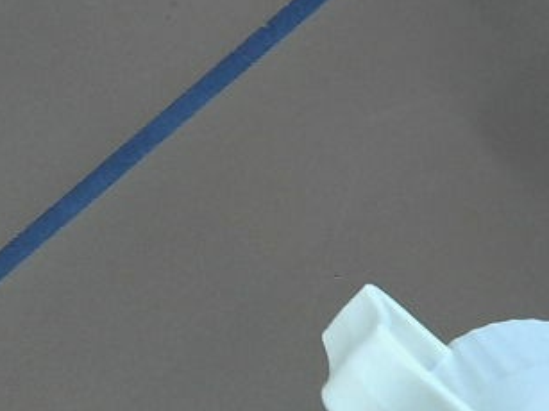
Operator: Tell me how far it is between the surface at (86, 81) and the surface at (136, 293).
1: 6 cm
2: 12 cm
3: 9 cm
Robot: 3
Operator: What's the camera's distance to the surface at (528, 202)?
1: 31 cm
2: 18 cm
Robot: 1
Operator: Quick one: depth of the surface at (510, 56)?
1: 19 cm
2: 31 cm
3: 82 cm
4: 50 cm
Robot: 2
Operator: Judging from the image, how far is the surface at (245, 172) from the surface at (510, 56)?
1: 11 cm
2: 18 cm
Robot: 1
Operator: At what distance from the camera does the surface at (245, 172) appear?
1: 172 cm
2: 57 cm
3: 32 cm
4: 99 cm
Robot: 3
Operator: what depth is the surface at (408, 184) at
1: 60 cm
2: 222 cm
3: 116 cm
4: 31 cm
Robot: 4
Operator: what depth is the surface at (136, 293) at
1: 33 cm
2: 83 cm
3: 131 cm
4: 53 cm
Robot: 1
Operator: What's the distance to the surface at (86, 81) from the camera position?
1: 47 cm
2: 17 cm
3: 23 cm
4: 33 cm
Robot: 4
